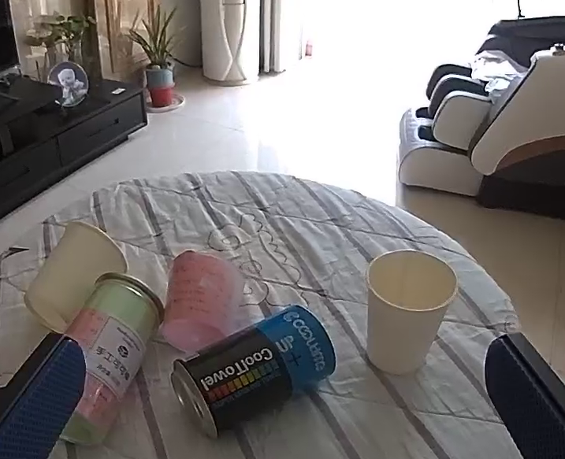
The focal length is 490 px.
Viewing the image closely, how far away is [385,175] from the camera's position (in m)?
2.041

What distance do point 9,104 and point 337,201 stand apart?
160.8 centimetres

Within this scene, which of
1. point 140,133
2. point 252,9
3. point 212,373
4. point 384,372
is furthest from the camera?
point 252,9

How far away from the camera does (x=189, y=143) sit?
221.7cm

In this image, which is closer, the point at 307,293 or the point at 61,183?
the point at 307,293

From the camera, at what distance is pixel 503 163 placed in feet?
5.582

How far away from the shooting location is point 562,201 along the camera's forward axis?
68.81 inches

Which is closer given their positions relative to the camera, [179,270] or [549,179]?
[179,270]

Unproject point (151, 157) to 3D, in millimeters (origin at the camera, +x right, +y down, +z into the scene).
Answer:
(-584, -319, 2096)

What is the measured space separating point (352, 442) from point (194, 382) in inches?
5.06

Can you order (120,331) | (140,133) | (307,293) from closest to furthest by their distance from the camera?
(120,331) < (307,293) < (140,133)

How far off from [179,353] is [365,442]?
0.570 ft

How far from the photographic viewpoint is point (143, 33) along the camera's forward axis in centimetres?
243.0

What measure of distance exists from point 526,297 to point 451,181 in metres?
0.604

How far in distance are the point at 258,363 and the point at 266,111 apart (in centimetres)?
230.4

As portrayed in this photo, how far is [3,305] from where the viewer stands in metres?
0.427

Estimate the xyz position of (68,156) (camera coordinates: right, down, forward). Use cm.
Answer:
(-90.3, -30.0, 189.8)

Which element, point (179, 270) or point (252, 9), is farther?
point (252, 9)

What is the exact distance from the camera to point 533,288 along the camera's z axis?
1.490 m

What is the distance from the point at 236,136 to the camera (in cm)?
228.4

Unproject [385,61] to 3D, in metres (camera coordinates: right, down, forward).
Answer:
(0.730, -1.180, 3.224)

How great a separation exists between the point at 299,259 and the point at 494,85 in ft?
5.061

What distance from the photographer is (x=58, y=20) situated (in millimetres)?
1978
